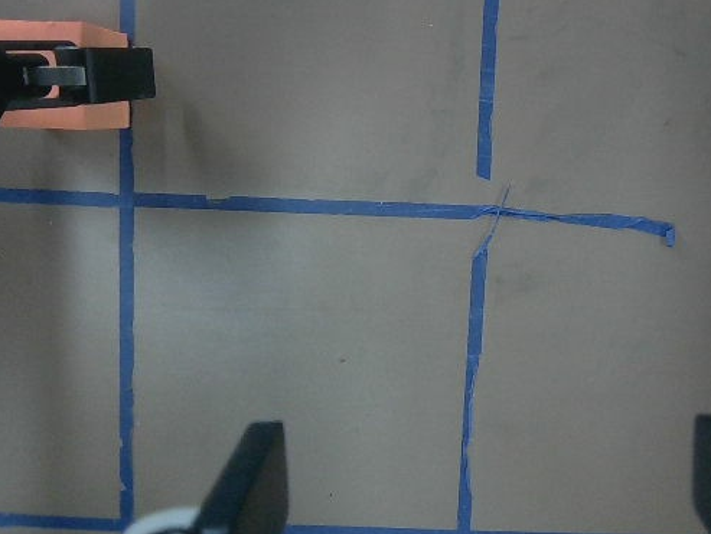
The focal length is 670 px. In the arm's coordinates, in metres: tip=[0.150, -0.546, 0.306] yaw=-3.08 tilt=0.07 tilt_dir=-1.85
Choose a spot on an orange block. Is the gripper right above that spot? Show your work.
Orange block: pixel (88, 117)
Where the gripper would land: (446, 260)
Gap right in the image ~ -0.212 m
Gap up in the image ~ 0.097 m
Image right, in the arm's axes = (cos(yaw), sin(yaw)) = (cos(-3.08), sin(-3.08)) = (-0.998, -0.062)
Image up, in the arm's axes = (-sin(yaw), cos(yaw)) = (0.062, -0.998)
Move = gap right * image right + gap up * image up = -0.212 * (-0.998, -0.062) + 0.097 * (0.062, -0.998) = (0.218, -0.084) m
Target = tip + move = (0.150, -0.546) + (0.218, -0.084) = (0.368, -0.630) m
Distance to move = sqrt(0.218**2 + (-0.084)**2) = 0.234 m
Lined up (within 0.02 m)? 0.234 >= 0.02, so no
